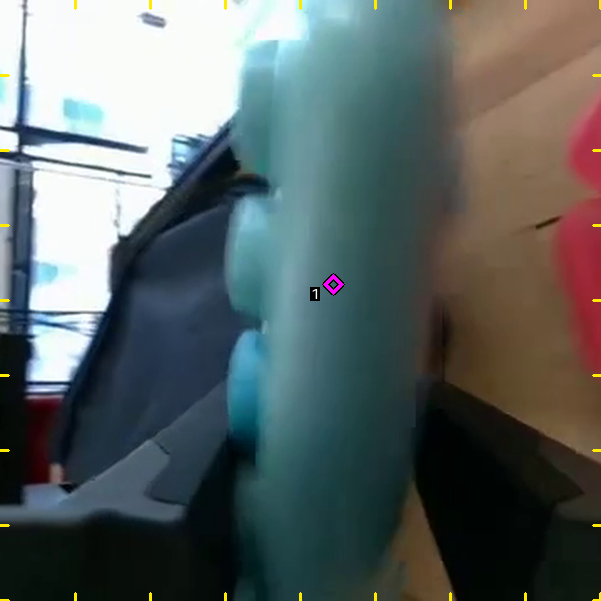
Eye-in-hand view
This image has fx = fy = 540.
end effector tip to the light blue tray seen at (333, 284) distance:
49 mm.
